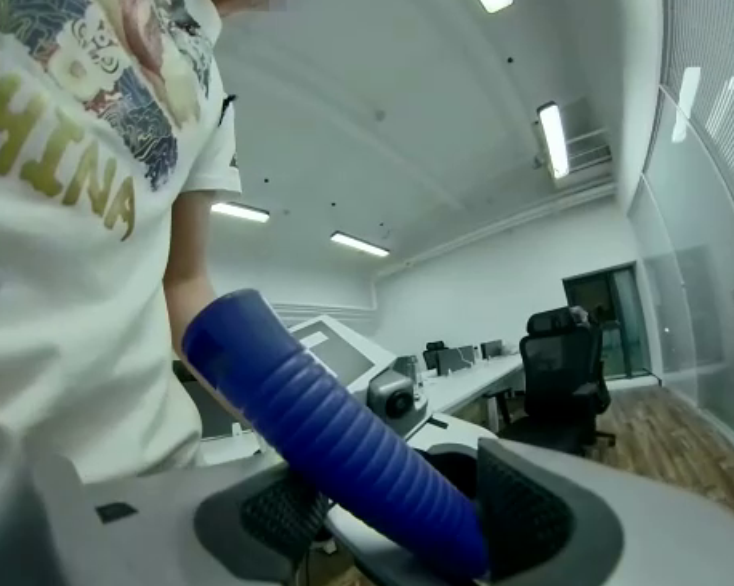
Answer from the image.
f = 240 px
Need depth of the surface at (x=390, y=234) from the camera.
Somewhere near 203.9 inches.

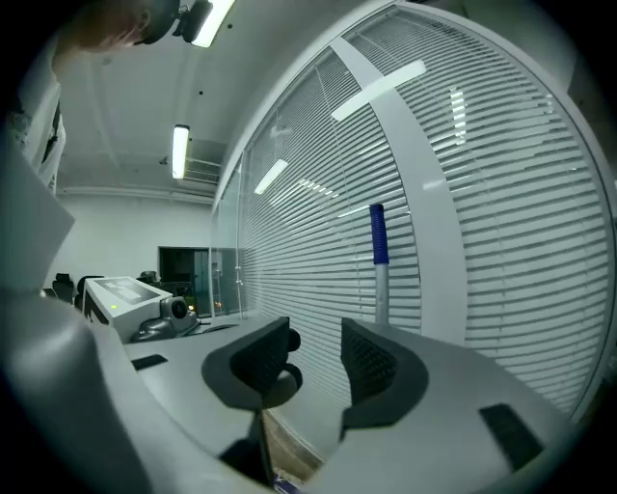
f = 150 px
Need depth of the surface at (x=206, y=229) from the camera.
Somewhere near 130.9 inches.

